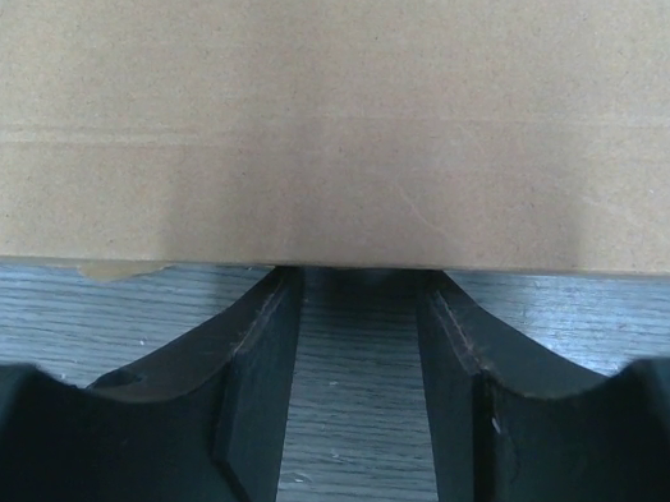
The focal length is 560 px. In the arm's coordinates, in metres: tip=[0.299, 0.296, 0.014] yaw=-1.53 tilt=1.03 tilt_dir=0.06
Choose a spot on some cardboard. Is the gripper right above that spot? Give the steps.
Cardboard: at (526, 83)
Spot straight below the gripper: (355, 278)
Offset right in the picture: about 0.039 m
Offset up in the picture: about 0.041 m
Picture right, in the arm's axes = (cos(yaw), sin(yaw)) = (cos(-1.53), sin(-1.53)) = (0.041, -0.999)
Picture up, in the arm's axes = (-sin(yaw), cos(yaw)) = (0.999, 0.041)
Move = offset right * picture right + offset up * picture up = 0.039 * (0.041, -0.999) + 0.041 * (0.999, 0.041) = (0.043, -0.037) m
New position = tip + move = (0.299, 0.296) + (0.043, -0.037) = (0.342, 0.259) m
Distance to move = sqrt(0.043^2 + (-0.037)^2) = 0.057 m
Lined up (within 0.02 m)? 0.057 >= 0.02, so no
